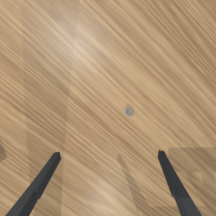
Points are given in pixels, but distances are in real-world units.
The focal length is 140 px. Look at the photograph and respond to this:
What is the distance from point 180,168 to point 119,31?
27.2 centimetres

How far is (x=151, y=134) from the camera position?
0.247 metres

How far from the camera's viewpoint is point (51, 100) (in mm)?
257

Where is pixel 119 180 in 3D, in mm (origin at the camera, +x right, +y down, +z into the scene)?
(24, 146, 268)

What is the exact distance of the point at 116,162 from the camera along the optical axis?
10.35 inches

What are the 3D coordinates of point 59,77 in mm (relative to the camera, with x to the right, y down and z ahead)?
(-81, -52, 250)

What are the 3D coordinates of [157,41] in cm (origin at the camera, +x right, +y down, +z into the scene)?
(8.2, -10.8, 22.3)

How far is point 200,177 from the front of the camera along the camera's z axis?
0.250m

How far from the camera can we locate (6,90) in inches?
10.36

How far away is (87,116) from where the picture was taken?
0.837 feet

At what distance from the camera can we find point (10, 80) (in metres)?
0.260

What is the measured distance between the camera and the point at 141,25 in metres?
0.223

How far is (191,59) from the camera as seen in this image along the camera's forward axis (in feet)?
0.726
